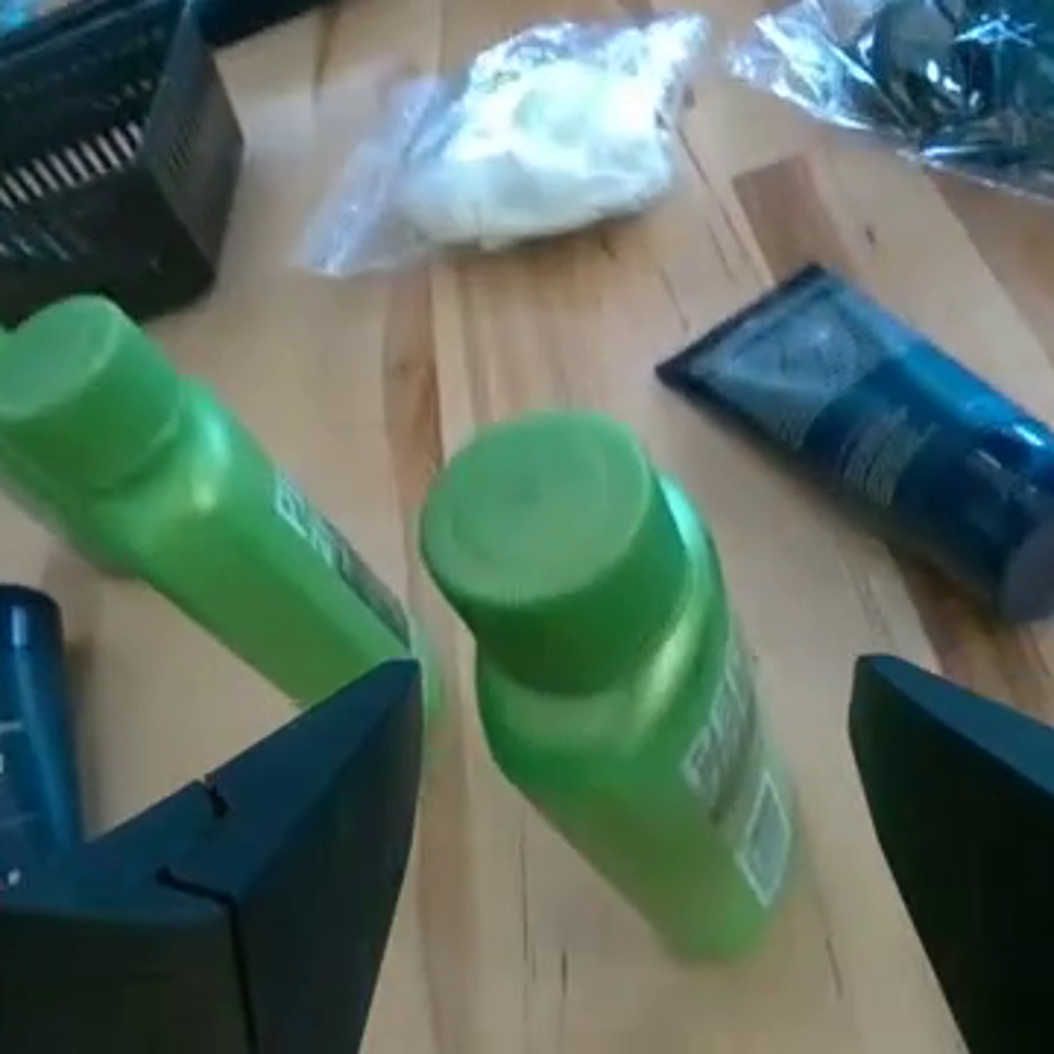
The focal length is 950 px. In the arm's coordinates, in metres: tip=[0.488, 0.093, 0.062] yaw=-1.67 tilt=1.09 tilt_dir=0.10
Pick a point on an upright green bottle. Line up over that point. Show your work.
Upright green bottle: pixel (619, 689)
Going straight down, the gripper lands at: (655, 688)
Offset right in the picture ≈ 0.002 m
Offset up in the picture ≈ -0.012 m
Picture right, in the arm's axes = (cos(yaw), sin(yaw)) = (cos(-1.67), sin(-1.67)) = (-0.099, -0.995)
Picture up, in the arm's axes = (-sin(yaw), cos(yaw)) = (0.995, -0.099)
Move = offset right × picture right + offset up × picture up = 0.002 × (-0.099, -0.995) + (-0.012) × (0.995, -0.099) = (-0.012, -0.001) m
Target = tip + move = (0.488, 0.093) + (-0.012, -0.001) = (0.476, 0.092) m
Length of the move = √((-0.012)² + (-0.001)²) = 0.012 m
Lined up before moving (within 0.02 m)? 0.012 < 0.02, so yes
